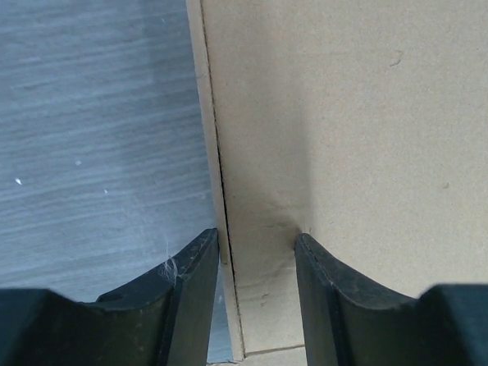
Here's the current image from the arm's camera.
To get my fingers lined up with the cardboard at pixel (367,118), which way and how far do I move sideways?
2.4 inches to the right

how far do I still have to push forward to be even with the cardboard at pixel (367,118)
2.5 inches

